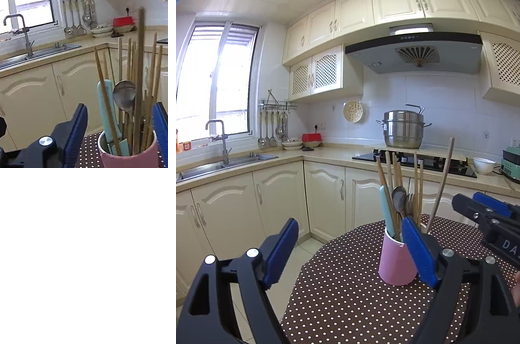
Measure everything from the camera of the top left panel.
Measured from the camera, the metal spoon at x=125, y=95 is 0.254 m away.
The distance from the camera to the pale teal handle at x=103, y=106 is 0.257 m.
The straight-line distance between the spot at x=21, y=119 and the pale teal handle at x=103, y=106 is 0.986 m.
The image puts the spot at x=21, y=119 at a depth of 1.113 m.
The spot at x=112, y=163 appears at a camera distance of 0.209 m.
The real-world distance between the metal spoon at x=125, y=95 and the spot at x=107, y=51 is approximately 1.047 m.
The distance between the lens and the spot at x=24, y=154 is 0.078 m.
